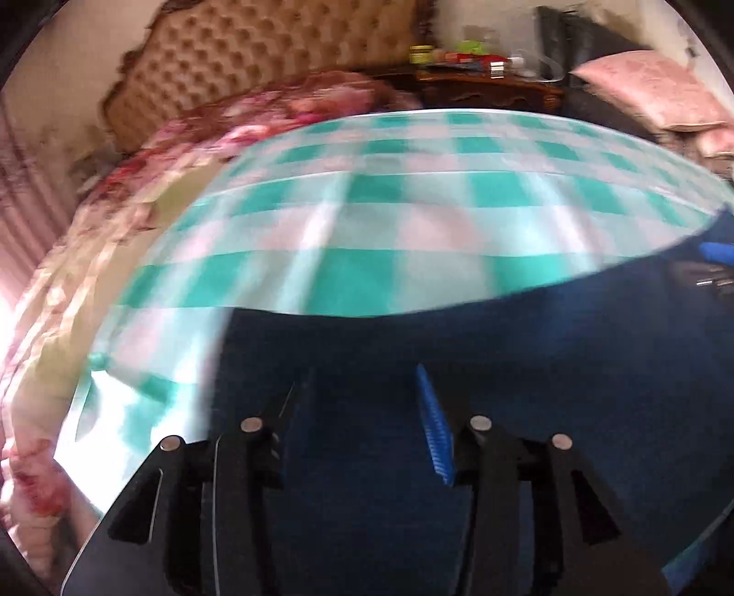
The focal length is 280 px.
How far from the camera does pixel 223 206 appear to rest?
0.272m

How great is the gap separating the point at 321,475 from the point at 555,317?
14.7cm

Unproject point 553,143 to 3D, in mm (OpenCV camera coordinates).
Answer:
(246, -206, 265)

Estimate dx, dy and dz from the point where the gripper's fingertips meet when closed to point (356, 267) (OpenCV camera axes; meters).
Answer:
(-0.005, -0.056, 0.051)

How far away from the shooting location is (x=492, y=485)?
51 mm

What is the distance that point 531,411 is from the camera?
11.0cm

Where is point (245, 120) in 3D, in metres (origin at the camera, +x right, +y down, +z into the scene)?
(-0.382, -0.575, 0.710)

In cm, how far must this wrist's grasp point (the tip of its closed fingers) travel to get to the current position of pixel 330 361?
2.1

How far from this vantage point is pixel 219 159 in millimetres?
442

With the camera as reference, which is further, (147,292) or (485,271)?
(147,292)

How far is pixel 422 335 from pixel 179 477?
124 millimetres

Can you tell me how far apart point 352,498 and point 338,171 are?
280mm

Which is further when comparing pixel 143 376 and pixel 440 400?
pixel 143 376

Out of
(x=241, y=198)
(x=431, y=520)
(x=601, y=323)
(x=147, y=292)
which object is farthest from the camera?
(x=241, y=198)

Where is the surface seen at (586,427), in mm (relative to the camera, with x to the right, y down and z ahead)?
(109, 63, 96)

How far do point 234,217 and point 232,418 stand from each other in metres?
0.198

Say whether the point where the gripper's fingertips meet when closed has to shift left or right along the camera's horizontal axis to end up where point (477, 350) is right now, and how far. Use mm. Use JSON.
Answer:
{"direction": "right", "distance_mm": 57}

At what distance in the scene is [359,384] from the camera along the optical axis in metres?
0.132

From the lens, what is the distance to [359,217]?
8.37 inches

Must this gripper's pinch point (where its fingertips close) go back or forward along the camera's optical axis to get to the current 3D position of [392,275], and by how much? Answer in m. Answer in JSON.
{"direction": "forward", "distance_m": 0.040}

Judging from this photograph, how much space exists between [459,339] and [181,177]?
0.536 metres

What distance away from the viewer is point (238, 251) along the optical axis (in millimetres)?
216

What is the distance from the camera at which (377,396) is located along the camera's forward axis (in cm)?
12.7

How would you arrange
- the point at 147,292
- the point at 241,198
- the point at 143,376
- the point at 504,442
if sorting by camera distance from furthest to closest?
the point at 241,198 → the point at 147,292 → the point at 143,376 → the point at 504,442

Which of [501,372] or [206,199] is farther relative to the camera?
[206,199]

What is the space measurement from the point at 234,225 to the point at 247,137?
394mm

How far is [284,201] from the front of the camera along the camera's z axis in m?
0.249
